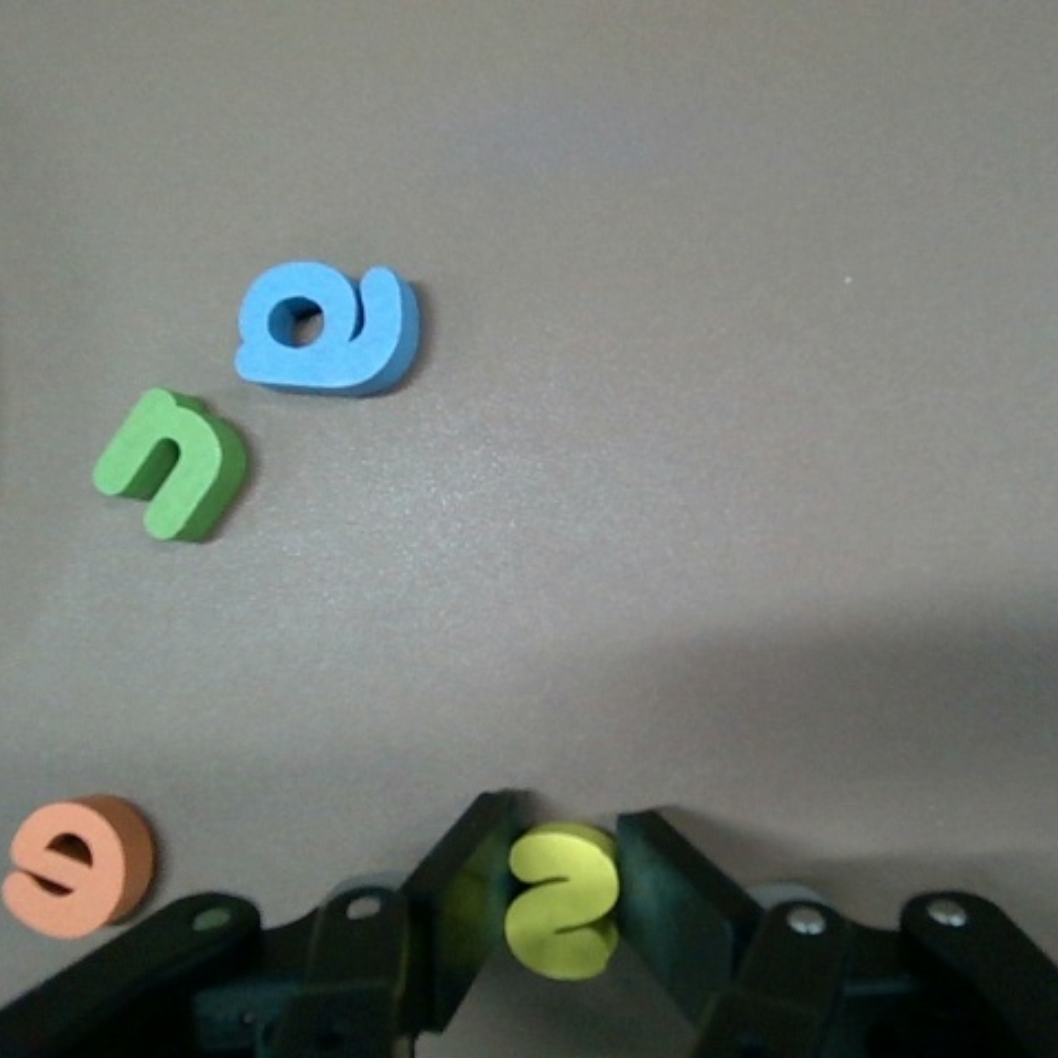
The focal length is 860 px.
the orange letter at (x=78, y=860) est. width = 2.9 cm
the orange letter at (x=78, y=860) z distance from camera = 16.3 cm
